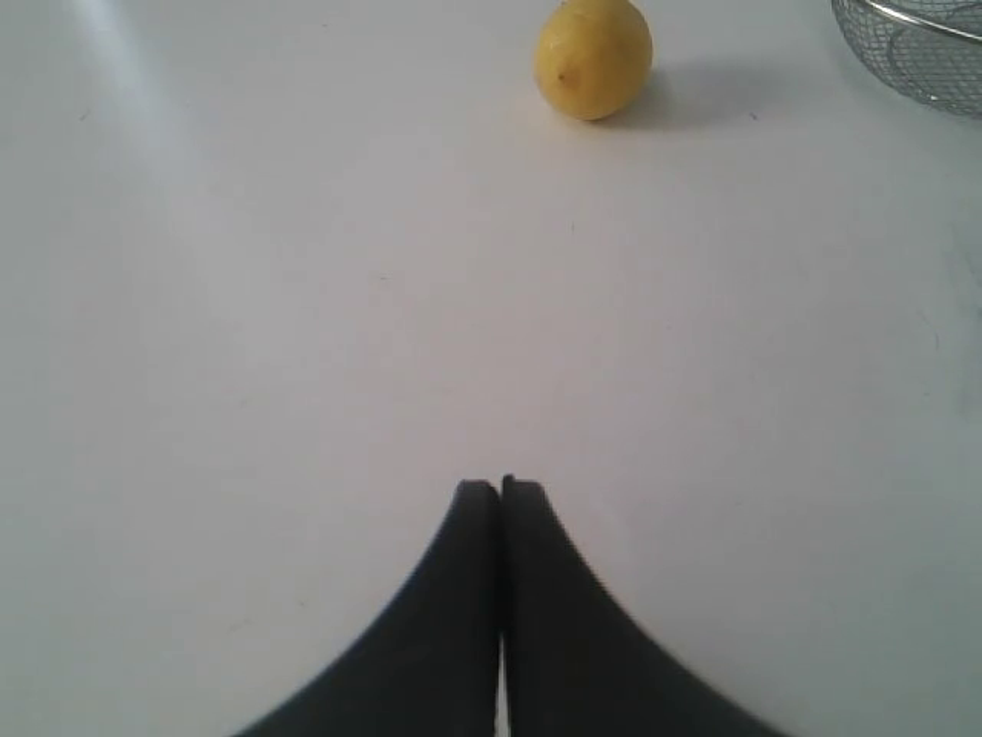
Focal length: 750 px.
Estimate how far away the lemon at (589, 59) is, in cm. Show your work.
True span: about 5.8 cm
Opposite edges: (534, 59), (652, 59)
Span in the image = 652 - 534 = 118 px
Distance from the camera = focal length * true span / span in the image = 750 * 5.8 / 118 = 36.9 cm
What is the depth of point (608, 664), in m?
0.07
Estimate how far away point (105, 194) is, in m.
0.38
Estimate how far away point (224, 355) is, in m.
0.30
